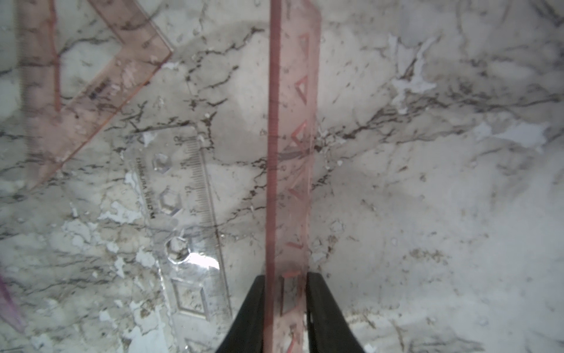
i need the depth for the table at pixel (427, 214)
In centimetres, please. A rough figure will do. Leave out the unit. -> 9
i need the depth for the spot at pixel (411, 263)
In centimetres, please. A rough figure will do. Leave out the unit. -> 10
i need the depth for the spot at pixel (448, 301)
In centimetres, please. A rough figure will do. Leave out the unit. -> 10
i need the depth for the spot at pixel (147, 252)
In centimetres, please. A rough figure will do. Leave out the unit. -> 10
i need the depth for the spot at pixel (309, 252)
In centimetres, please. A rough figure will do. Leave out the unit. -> 9
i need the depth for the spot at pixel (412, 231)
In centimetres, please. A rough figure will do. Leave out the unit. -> 9
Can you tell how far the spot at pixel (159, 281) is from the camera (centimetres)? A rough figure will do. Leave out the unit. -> 10
